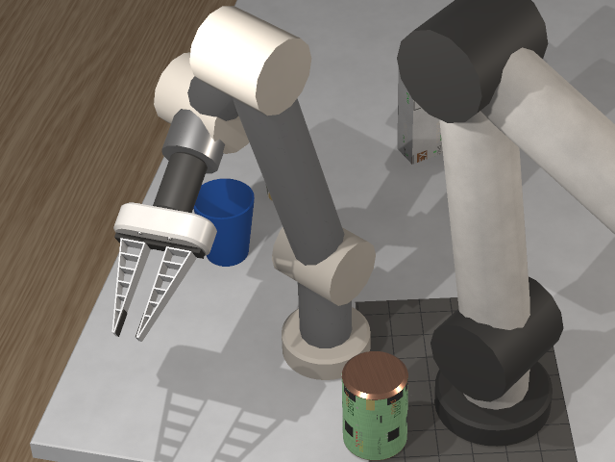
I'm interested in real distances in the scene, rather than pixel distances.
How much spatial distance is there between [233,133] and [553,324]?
1.388ft

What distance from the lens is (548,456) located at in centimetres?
186.3

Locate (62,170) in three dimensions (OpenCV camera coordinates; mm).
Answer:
(-539, -132, 3607)

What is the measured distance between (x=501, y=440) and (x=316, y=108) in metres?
0.68

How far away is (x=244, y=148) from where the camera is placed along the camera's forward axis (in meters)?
2.30

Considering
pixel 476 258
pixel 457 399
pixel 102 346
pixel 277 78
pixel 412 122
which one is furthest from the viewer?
pixel 412 122

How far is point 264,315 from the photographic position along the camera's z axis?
2.05 meters

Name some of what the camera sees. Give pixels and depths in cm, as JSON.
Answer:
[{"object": "can", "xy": [375, 405], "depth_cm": 179.9}]

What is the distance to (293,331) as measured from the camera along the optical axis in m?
1.98

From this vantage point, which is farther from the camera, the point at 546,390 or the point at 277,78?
the point at 546,390

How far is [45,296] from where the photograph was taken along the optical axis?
10.851 ft

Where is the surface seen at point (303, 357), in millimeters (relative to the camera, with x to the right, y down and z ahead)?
(-5, 150, 1944)

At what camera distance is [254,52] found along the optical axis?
61.86 inches

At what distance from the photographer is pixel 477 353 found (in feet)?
5.89

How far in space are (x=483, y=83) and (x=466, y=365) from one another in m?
0.38

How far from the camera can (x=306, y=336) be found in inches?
76.94

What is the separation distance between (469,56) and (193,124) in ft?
1.05

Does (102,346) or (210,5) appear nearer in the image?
(102,346)
